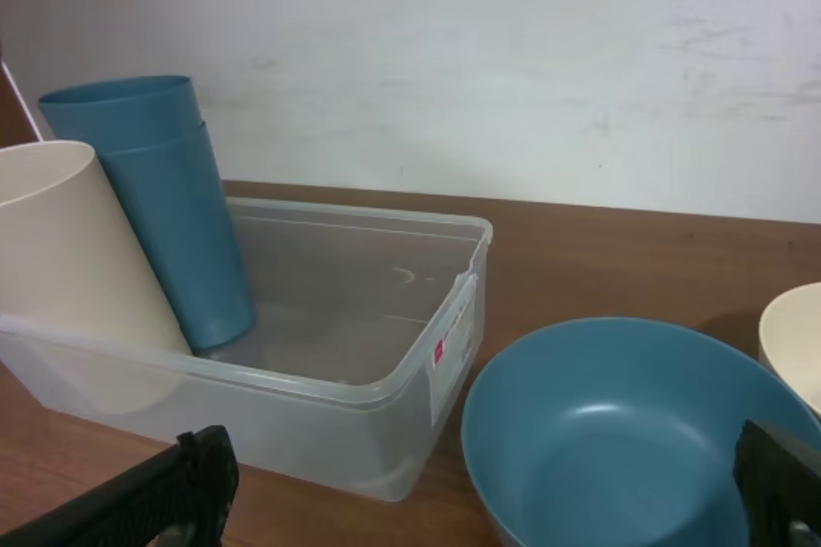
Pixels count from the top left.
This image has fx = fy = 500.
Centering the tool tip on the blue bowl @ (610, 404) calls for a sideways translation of 8.6 centimeters to the right.
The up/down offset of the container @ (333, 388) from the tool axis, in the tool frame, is 7.1 centimeters down.
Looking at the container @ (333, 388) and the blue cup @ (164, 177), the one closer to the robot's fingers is the container.
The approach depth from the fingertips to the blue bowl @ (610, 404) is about 17.8 centimeters.
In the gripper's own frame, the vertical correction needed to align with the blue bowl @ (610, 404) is 13.5 centimeters down.
